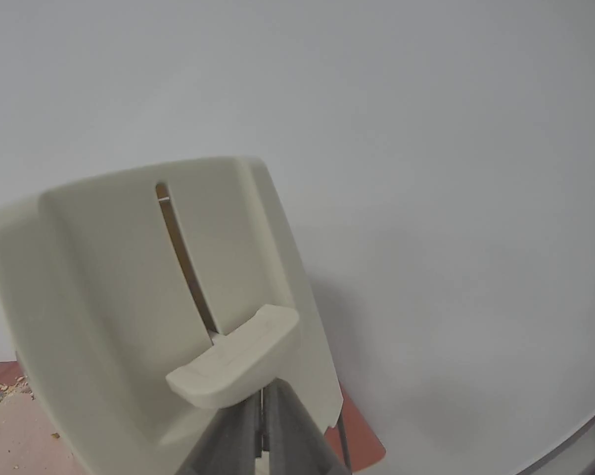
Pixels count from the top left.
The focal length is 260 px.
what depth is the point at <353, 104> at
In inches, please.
That's 9.4 in.

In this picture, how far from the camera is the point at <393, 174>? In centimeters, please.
About 25.3 cm from the camera.

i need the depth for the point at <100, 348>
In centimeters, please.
5.4 cm.

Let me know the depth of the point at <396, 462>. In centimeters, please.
It's 33.7 cm away.

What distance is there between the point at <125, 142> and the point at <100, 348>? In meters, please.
Somewhere around 0.261 m.

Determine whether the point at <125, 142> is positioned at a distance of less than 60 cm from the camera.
yes

